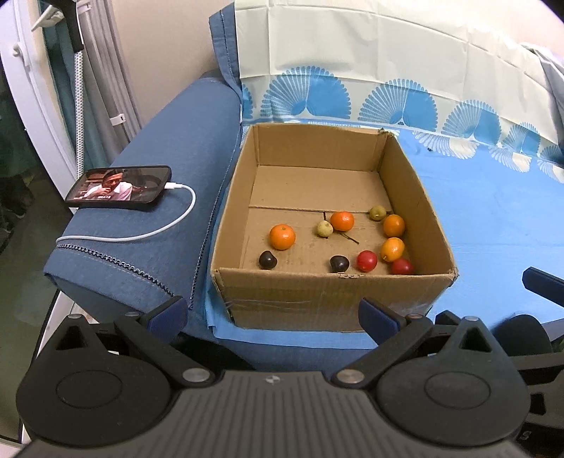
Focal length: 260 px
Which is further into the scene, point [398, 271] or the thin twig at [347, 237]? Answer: the thin twig at [347, 237]
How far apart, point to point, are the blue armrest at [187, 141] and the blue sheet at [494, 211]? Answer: approx. 0.688 meters
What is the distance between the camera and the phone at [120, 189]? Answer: approx. 0.293 meters
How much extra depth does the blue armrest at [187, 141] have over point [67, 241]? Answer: approx. 0.170 meters
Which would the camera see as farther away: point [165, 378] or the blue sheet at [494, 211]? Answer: the blue sheet at [494, 211]
